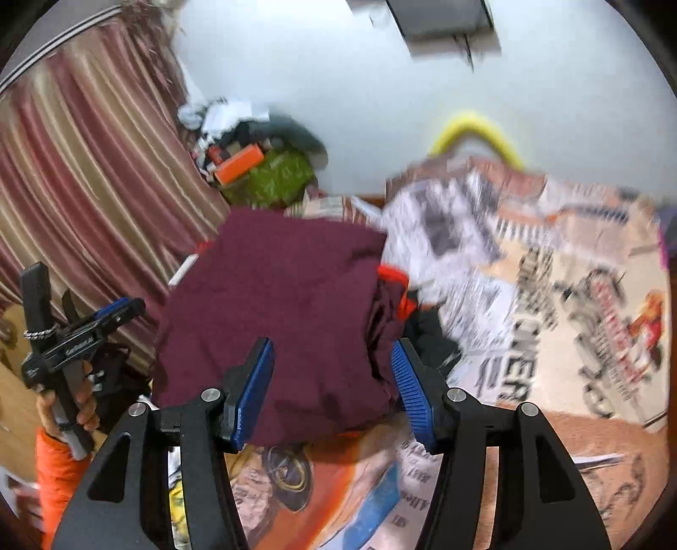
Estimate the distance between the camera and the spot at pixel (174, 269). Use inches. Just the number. 56.6
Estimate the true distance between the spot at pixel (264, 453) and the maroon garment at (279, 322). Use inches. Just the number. 12.8
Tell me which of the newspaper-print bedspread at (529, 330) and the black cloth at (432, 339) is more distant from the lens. black cloth
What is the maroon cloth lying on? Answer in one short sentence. The maroon cloth is lying on a bed cover with printed words and pictures.
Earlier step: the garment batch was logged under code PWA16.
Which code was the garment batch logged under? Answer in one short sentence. The garment batch was logged under code PWA16.
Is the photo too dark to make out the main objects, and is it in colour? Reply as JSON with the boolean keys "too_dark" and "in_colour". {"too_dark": false, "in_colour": true}
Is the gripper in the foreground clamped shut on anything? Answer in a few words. No, its jaws are open.
